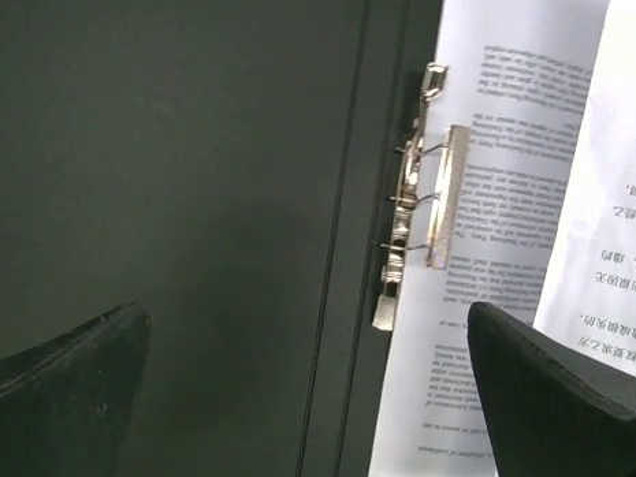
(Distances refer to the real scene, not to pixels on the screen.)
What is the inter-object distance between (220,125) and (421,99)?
3.82 inches

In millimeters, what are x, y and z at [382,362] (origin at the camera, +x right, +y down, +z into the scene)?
(34, 65, 278)

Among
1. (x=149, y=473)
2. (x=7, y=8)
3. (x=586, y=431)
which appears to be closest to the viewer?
(x=586, y=431)

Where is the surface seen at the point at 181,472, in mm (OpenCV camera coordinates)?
(-68, 117, 267)

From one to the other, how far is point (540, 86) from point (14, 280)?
0.903 ft

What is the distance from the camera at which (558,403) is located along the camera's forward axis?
89mm

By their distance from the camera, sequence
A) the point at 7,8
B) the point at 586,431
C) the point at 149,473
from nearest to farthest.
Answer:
the point at 586,431, the point at 7,8, the point at 149,473

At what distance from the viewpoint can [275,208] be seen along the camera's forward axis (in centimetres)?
26.3

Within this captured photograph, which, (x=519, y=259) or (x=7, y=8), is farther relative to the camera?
(x=519, y=259)

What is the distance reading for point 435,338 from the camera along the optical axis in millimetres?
278

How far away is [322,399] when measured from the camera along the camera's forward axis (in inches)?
10.82

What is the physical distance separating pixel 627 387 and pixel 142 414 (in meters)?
0.232

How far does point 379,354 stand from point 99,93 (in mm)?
185

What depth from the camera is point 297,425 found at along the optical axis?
0.899 ft

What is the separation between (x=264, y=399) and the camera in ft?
0.887

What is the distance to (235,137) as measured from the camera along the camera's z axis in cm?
25.7

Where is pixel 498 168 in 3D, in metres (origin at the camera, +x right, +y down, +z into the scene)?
(0.094, -0.036, 0.275)

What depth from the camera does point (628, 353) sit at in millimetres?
192

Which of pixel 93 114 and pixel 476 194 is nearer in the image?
pixel 93 114

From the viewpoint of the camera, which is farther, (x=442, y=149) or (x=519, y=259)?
(x=519, y=259)

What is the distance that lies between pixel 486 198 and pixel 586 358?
0.609 feet

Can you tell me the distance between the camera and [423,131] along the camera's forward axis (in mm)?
263

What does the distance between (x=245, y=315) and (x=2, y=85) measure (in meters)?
0.151
